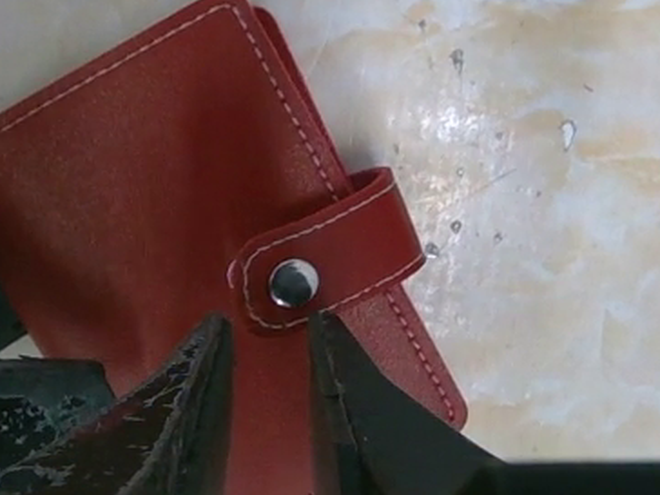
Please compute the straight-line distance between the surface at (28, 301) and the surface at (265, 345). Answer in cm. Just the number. 5
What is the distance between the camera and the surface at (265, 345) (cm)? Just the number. 16
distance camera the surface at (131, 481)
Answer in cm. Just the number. 7
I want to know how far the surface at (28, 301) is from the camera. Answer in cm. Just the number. 16
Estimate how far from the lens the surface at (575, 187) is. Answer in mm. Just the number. 181
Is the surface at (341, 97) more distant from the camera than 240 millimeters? no
